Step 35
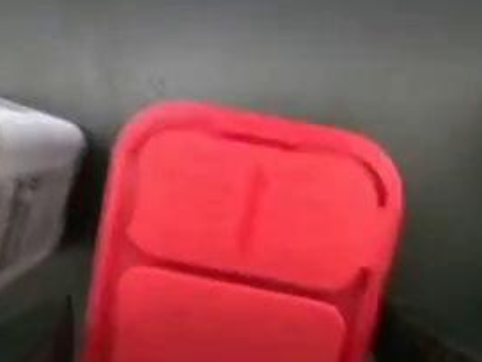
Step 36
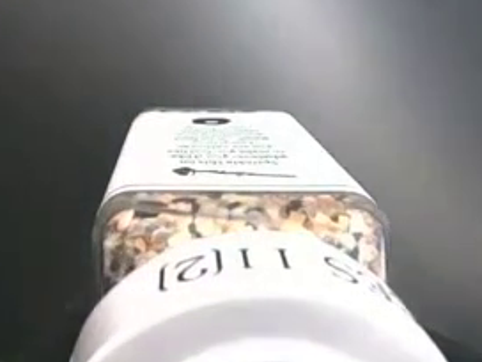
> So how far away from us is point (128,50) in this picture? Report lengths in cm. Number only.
24.1
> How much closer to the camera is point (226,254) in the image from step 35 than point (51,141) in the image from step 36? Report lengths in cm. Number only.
14.5
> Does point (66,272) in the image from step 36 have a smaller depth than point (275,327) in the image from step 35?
no
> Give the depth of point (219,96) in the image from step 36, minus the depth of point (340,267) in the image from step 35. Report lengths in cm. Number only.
14.8
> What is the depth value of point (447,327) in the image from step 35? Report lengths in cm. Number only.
9.1
